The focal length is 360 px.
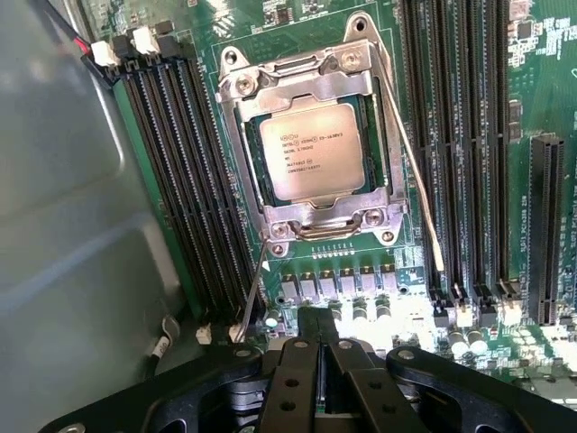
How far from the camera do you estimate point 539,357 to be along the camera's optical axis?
18.9 cm

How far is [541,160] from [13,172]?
20.3cm

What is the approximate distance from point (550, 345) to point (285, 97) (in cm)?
18.6

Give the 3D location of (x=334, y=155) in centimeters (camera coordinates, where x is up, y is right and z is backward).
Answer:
(2.9, 2.1, -15.9)

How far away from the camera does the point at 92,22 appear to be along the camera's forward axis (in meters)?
0.164

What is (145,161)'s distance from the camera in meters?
0.184

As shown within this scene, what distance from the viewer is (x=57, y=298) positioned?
5.27 inches

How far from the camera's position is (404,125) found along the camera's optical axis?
156 mm

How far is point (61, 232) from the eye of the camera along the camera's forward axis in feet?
0.458

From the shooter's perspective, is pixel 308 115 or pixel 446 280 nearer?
pixel 308 115

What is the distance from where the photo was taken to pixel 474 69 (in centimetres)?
14.2

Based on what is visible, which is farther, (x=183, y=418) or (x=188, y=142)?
(x=188, y=142)

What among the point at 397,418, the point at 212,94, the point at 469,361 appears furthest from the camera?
the point at 469,361

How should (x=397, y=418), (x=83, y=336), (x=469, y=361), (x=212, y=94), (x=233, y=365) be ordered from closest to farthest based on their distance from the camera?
(x=397, y=418)
(x=233, y=365)
(x=83, y=336)
(x=212, y=94)
(x=469, y=361)

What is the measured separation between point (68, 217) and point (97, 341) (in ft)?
0.178

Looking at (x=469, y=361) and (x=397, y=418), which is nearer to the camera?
(x=397, y=418)

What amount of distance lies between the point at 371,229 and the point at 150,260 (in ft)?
0.393

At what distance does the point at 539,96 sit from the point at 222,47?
0.447ft

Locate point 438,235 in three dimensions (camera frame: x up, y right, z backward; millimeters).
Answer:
(-7, 72, -170)

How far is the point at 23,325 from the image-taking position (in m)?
0.120

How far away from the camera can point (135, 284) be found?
0.180 m

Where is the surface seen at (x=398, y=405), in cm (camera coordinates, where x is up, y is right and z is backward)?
(-4.0, 2.4, -7.6)

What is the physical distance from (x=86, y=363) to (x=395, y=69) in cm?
17.6
